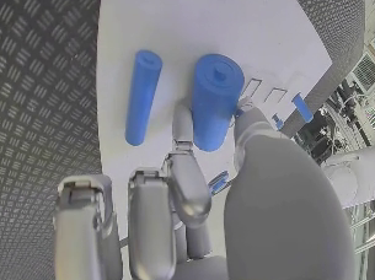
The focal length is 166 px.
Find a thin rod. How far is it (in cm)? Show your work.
Location: (140, 95)
Edges: (133, 145), (150, 52)
Apparent size = √((150 - 133)² + (145 - 52)²) = 95 px
Real size ≈ 4.8 cm
Depth = focal length · real size / apparent size = 166 · 4.8 / 95 = 8.4 cm
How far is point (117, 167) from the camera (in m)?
0.14
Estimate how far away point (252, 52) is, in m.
0.13
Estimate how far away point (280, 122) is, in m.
0.27
